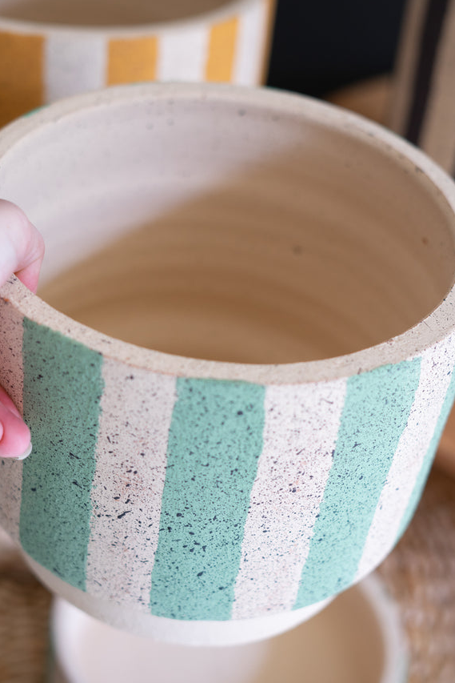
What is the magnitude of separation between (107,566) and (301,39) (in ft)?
2.87

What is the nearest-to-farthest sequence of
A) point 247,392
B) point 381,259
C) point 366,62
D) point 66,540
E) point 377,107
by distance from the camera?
point 247,392 → point 66,540 → point 381,259 → point 377,107 → point 366,62

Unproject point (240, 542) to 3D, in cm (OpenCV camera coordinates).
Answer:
(1, 9, 44)

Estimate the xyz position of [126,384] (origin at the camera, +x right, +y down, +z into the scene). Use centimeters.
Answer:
(-4, 2, 39)

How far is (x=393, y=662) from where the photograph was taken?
26.8 inches

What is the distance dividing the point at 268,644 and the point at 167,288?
0.93 feet

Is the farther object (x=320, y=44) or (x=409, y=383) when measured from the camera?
(x=320, y=44)

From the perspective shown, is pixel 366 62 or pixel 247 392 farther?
pixel 366 62

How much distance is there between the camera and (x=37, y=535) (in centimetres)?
47

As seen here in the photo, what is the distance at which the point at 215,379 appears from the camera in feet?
1.27

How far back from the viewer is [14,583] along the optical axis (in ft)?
2.63

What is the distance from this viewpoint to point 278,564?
0.46 meters

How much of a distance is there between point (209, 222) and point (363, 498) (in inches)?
9.5

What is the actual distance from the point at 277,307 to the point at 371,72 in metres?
0.66

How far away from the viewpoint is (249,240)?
64 cm

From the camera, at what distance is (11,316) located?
42 cm

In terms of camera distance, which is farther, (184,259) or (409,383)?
(184,259)

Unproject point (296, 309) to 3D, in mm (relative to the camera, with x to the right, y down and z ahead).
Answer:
(46, -21, 660)

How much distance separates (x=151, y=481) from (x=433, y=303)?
0.63 ft

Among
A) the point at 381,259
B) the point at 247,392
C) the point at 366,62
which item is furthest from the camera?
the point at 366,62

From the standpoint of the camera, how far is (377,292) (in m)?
0.60

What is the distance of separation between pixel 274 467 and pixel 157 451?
0.05 metres

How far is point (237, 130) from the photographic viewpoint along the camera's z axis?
0.58m
